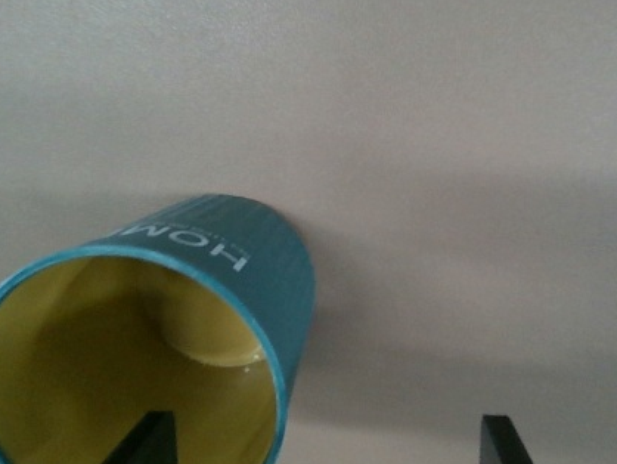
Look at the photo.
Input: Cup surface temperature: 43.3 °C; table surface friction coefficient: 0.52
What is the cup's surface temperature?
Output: 43.3 °C
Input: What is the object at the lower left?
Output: It is a cup lying on its side with its open end facing the camera.
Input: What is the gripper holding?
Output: Nothing
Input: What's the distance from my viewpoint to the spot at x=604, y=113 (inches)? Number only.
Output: 8.0
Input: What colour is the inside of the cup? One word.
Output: Yellow
